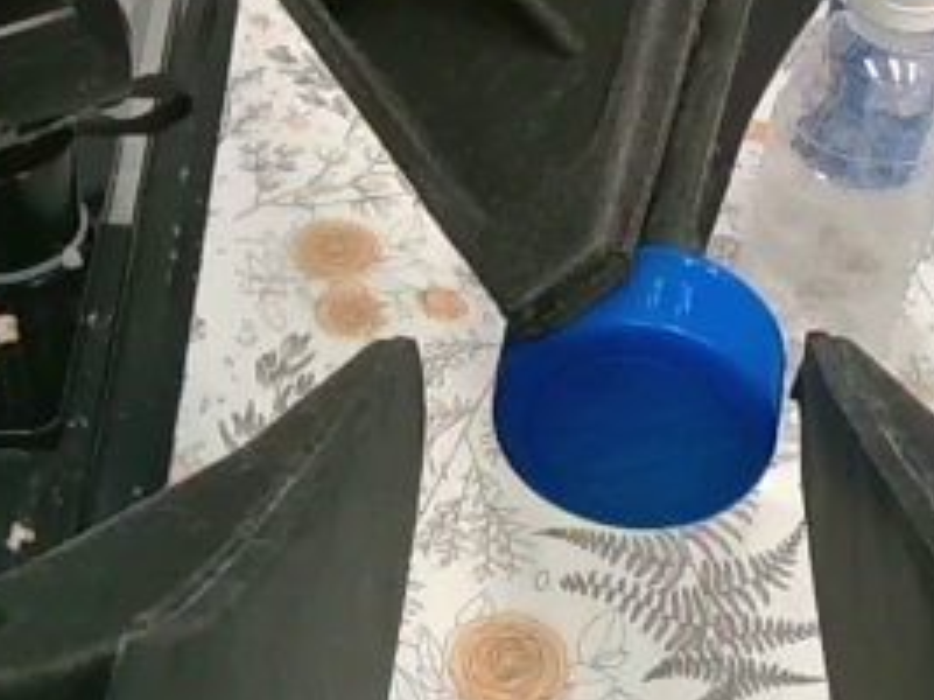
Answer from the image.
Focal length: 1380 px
[request] Which vertical edge of the frame is the closest one to the blue cap at pixel [634, 411], right or left?
[reply] right
[request] Is a leftward sweep from the image centre the one that risks meeting the blue cap at pixel [634, 411]?
[reply] no
